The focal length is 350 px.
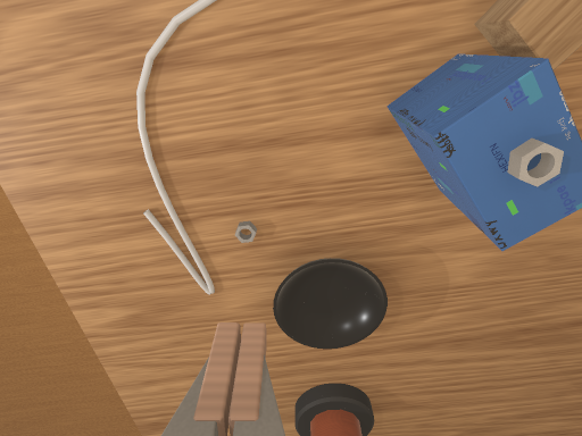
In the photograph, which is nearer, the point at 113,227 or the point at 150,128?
the point at 150,128

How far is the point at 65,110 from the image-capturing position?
26.0cm

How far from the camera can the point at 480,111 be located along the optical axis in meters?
0.167

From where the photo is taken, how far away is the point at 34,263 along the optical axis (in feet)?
4.130

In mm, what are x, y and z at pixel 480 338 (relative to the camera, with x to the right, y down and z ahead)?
(196, 125, 361)

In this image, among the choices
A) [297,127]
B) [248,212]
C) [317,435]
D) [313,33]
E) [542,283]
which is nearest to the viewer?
[313,33]

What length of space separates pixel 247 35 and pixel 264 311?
24.2 centimetres

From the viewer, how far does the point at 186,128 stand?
0.871 ft

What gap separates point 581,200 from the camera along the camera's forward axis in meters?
0.187

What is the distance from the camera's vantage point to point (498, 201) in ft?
0.615

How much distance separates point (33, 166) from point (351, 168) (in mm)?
254

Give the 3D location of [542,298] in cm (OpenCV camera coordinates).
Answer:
(24.3, 7.7, 33.8)

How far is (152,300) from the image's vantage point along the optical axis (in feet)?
1.111

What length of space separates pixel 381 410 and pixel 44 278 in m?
1.340

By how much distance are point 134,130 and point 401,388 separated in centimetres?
38.0

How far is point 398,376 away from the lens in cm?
38.6

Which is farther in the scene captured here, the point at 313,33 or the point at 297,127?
the point at 297,127
